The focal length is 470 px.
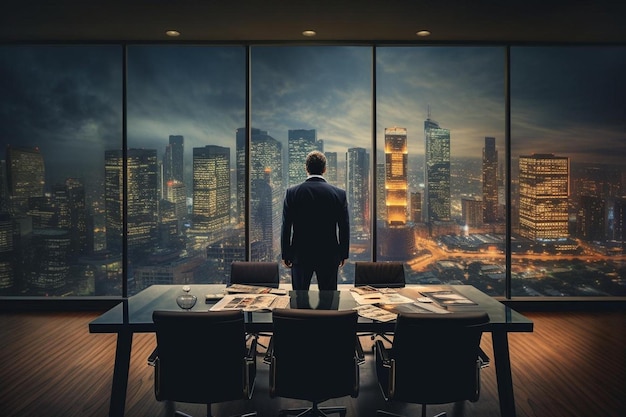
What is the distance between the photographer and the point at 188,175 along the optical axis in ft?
17.9

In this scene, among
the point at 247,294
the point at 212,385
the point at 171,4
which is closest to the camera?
the point at 212,385

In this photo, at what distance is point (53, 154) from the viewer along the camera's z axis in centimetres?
557

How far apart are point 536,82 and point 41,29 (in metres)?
5.57

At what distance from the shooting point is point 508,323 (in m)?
2.48

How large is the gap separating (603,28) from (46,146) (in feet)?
20.9

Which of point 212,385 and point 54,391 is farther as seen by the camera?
point 54,391

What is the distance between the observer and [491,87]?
18.0ft

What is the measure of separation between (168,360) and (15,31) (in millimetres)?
4568

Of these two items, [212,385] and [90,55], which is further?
[90,55]

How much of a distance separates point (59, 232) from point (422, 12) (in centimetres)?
475

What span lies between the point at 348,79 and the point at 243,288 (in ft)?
10.1

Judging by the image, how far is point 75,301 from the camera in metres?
5.54

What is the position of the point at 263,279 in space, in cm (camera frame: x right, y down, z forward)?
(-38, 55, 363)

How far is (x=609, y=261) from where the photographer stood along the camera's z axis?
18.5ft

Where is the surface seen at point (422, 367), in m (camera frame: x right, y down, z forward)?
(0.53, 0.77, 2.28)

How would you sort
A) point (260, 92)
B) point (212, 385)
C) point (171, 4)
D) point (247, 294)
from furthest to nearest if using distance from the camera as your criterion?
point (260, 92)
point (171, 4)
point (247, 294)
point (212, 385)

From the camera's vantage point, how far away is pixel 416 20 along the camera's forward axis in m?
4.67

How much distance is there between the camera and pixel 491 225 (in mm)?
5492

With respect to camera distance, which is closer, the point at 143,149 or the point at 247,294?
the point at 247,294

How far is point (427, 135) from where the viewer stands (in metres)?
5.45

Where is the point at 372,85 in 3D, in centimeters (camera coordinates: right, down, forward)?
(68, -141, 539)

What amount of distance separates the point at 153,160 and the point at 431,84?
3349 mm
